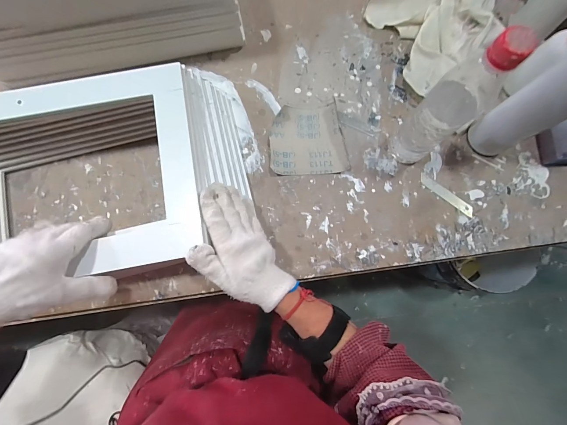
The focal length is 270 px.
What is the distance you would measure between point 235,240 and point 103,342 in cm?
52.4

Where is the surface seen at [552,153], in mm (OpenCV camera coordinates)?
(436, -96, 432)

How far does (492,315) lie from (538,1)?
1.23 meters

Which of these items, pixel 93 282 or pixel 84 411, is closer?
pixel 93 282

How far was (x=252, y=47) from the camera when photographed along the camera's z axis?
484mm

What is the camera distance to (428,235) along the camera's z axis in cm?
42.4

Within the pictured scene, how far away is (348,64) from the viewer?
479 mm

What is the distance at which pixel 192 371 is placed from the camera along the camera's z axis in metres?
0.32

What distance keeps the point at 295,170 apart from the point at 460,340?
124.1 cm

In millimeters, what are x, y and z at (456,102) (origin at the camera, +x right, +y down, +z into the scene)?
(224, -144, 345)

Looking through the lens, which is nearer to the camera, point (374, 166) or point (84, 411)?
point (374, 166)

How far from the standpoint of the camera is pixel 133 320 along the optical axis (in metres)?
0.86

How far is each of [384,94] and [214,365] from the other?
0.50 metres

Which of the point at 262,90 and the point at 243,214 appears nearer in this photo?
the point at 243,214

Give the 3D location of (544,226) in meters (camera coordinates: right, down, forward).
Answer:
(0.421, 0.023, 0.430)

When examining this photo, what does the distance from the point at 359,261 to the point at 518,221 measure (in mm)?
268

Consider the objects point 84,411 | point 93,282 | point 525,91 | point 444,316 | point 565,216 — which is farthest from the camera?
point 444,316

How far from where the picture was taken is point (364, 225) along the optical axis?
1.406 ft

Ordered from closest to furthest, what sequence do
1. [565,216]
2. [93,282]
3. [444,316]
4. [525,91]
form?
1. [93,282]
2. [525,91]
3. [565,216]
4. [444,316]

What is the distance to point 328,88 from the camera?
1.542ft

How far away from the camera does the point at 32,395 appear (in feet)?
1.73

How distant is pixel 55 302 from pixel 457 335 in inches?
55.69

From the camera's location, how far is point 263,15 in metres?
0.49
